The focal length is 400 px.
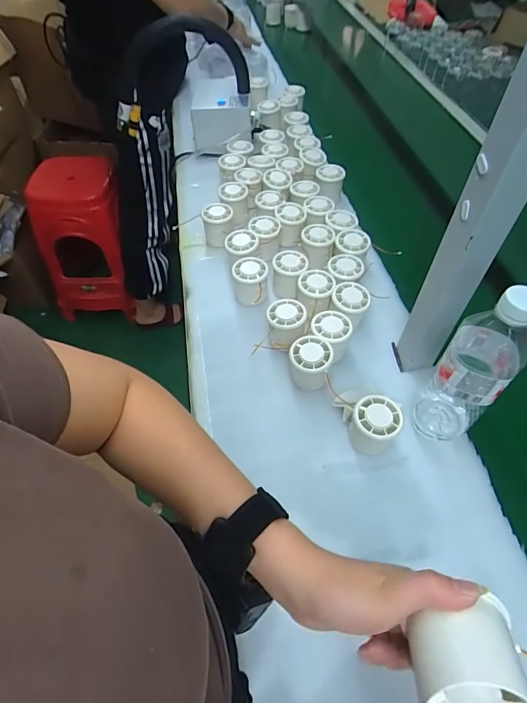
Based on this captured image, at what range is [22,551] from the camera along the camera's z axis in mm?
140

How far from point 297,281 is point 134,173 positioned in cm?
92.3

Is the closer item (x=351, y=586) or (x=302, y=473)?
(x=351, y=586)

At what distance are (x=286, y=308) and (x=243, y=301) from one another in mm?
109

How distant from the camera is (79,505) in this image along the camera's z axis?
0.167 metres

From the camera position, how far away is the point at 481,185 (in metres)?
0.365

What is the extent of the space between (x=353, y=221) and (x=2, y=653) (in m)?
0.682

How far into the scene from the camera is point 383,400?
1.564 ft

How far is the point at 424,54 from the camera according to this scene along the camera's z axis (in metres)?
1.289

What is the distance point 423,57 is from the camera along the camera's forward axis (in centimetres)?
130.4

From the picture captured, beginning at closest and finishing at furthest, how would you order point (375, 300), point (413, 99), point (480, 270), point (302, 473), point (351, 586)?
1. point (351, 586)
2. point (480, 270)
3. point (302, 473)
4. point (375, 300)
5. point (413, 99)

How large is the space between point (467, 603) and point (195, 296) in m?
0.550

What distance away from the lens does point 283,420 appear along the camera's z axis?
0.530 metres

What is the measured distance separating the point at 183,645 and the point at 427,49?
1670 millimetres

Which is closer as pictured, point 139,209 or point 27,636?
point 27,636

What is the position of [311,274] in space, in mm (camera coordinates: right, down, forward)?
(73, -117, 612)

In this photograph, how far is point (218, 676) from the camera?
0.264 metres

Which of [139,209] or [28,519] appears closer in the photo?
[28,519]

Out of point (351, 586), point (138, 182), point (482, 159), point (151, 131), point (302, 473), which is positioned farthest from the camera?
point (138, 182)

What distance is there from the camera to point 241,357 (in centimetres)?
56.6

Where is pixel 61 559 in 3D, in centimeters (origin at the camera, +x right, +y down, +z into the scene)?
(-7.5, 7.7, 14.9)

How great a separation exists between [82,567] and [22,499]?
34 mm

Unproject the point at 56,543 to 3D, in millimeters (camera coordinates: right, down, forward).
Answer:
(-77, 72, 150)
